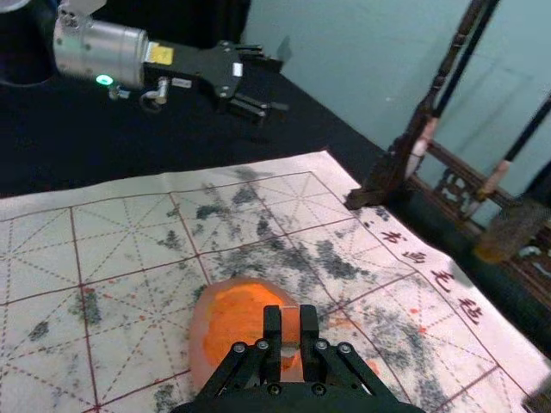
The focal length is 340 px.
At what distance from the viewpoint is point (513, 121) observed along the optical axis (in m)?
0.39

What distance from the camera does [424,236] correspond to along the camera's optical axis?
1.310ft

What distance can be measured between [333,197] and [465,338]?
0.21m

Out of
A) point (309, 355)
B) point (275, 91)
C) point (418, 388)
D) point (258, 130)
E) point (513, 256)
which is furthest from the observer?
point (275, 91)

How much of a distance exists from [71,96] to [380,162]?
46.0 centimetres

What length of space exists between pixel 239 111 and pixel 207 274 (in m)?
0.16

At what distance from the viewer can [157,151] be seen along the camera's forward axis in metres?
0.44

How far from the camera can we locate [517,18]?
371 millimetres

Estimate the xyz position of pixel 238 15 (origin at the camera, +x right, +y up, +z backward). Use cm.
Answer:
(-8.9, 48.6, -85.3)

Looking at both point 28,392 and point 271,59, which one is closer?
point 28,392

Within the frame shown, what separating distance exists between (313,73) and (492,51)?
0.35m

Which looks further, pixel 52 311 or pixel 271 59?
pixel 271 59

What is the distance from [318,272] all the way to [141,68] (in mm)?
262

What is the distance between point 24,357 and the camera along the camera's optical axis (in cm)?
22.6

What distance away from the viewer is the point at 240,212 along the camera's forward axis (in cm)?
38.1

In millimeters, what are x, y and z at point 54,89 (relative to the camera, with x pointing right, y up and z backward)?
(-336, 181, -517)

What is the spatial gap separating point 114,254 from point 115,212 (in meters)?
0.06

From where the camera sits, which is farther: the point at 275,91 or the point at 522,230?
the point at 275,91

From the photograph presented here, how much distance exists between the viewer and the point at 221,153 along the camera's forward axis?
1.531ft

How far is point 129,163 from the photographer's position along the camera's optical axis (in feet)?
1.35

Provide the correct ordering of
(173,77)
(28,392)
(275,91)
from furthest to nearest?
1. (275,91)
2. (173,77)
3. (28,392)

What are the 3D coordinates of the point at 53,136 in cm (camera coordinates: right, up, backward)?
(-27.8, 8.9, -42.5)

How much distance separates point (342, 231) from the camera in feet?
1.26
